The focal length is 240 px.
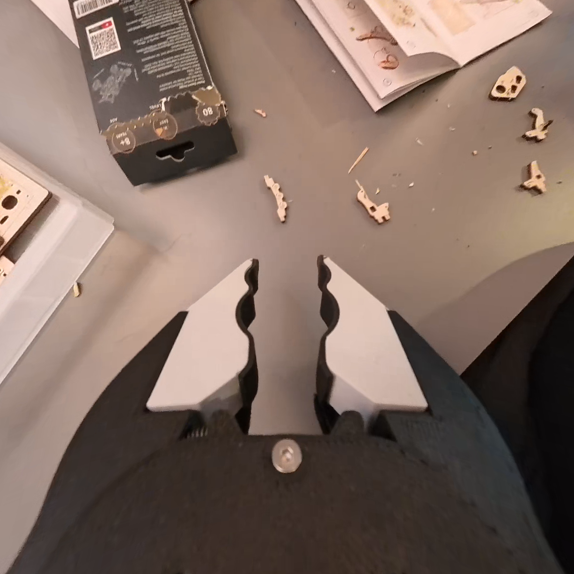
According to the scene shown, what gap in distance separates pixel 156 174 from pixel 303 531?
9.26 inches

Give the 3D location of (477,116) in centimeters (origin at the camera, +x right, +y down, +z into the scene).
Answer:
(15.9, -14.3, 20.1)

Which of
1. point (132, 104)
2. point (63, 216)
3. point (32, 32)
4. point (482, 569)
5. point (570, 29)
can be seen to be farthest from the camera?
point (32, 32)

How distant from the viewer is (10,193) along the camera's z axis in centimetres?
20.4

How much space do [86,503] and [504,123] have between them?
319mm

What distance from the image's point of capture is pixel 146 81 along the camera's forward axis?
18.7 centimetres

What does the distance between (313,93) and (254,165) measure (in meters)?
0.08

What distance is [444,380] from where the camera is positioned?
0.222 feet

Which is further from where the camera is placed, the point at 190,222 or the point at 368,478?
the point at 190,222

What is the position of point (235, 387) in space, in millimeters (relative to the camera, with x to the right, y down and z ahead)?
(-14, 28, 69)

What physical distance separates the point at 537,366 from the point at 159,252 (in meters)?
0.30

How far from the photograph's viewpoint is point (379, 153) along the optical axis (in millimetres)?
202

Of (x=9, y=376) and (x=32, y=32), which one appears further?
(x=32, y=32)

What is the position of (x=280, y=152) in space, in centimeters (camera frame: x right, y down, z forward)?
(-0.6, -11.4, 20.6)

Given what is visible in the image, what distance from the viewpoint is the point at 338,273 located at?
116 mm

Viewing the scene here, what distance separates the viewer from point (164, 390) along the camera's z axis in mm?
66

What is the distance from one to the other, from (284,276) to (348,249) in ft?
0.18

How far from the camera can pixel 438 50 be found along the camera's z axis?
17.4cm

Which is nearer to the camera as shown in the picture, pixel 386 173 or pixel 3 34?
pixel 386 173

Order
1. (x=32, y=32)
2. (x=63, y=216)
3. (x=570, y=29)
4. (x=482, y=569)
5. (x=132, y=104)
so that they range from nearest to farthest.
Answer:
(x=482, y=569)
(x=63, y=216)
(x=132, y=104)
(x=570, y=29)
(x=32, y=32)

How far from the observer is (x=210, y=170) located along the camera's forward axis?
20.8 centimetres

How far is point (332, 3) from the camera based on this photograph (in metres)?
0.20

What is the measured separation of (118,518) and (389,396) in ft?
0.20
